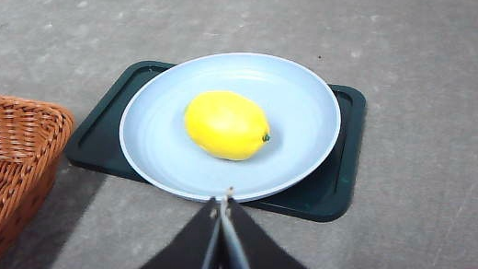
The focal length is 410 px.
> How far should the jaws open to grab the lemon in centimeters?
~6.9 cm
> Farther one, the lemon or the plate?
The plate
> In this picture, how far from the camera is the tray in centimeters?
~33.1 cm
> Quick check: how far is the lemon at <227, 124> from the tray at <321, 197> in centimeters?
~9.5 cm
